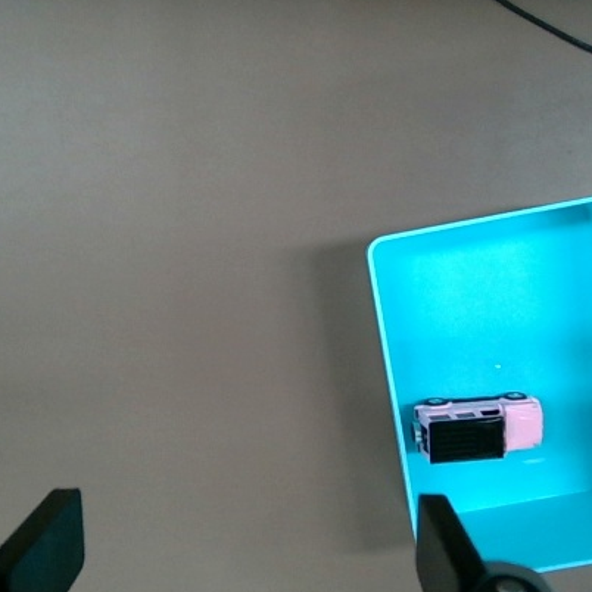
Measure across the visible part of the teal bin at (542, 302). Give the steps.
True span ≈ 33.0 cm
Opposite edges: (512, 212), (568, 565)
Apparent span = √((568 - 512)² + (565 - 212)²) = 357 px
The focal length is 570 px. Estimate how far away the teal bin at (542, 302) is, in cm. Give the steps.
Depth = focal length × true span / apparent span = 570 × 33.0 / 357 = 52.7 cm
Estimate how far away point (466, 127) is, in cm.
54.7
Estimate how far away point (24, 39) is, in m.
0.540
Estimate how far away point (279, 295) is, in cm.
57.0
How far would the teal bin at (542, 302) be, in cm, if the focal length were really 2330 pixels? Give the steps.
Depth = focal length × true span / apparent span = 2330 × 33.0 / 357 = 215.4 cm
